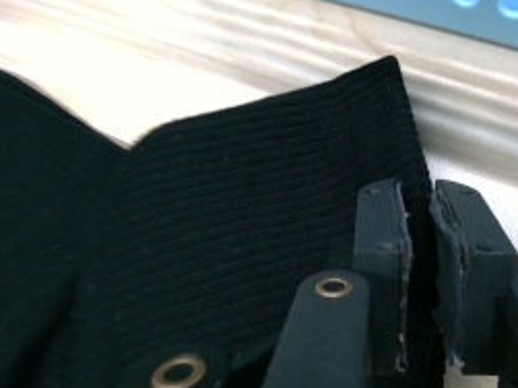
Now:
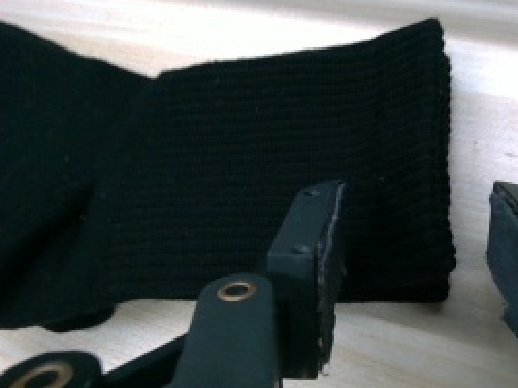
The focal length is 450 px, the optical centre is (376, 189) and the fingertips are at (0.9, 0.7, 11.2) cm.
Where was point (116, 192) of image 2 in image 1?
[102, 281]
